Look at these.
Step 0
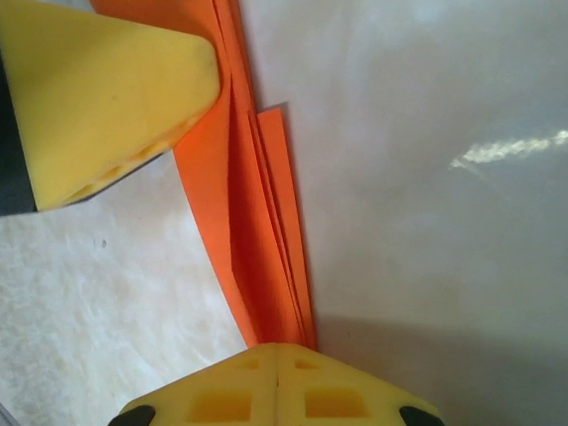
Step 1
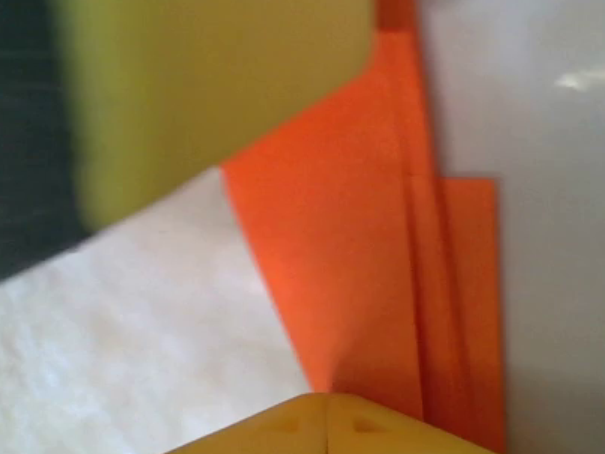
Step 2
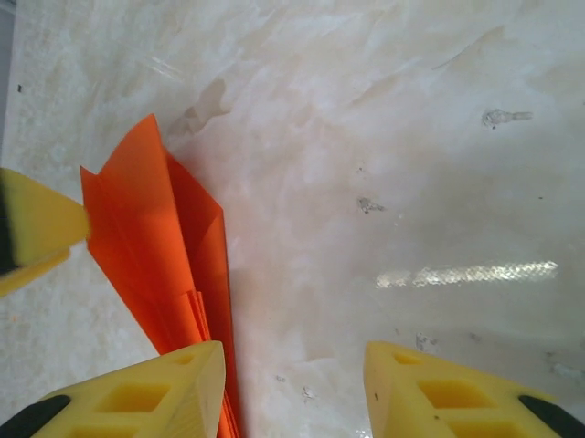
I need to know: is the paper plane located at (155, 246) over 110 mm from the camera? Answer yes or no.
yes
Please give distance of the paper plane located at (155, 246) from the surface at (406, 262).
123 mm
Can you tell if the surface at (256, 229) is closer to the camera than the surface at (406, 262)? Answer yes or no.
no
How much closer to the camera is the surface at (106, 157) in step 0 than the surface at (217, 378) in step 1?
30 mm
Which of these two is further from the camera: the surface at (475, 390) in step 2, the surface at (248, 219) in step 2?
the surface at (248, 219) in step 2
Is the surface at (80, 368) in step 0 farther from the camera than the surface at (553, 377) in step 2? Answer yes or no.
yes
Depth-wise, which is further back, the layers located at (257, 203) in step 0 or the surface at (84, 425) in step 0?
the surface at (84, 425) in step 0
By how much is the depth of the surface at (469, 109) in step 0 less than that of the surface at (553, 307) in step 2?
36 mm
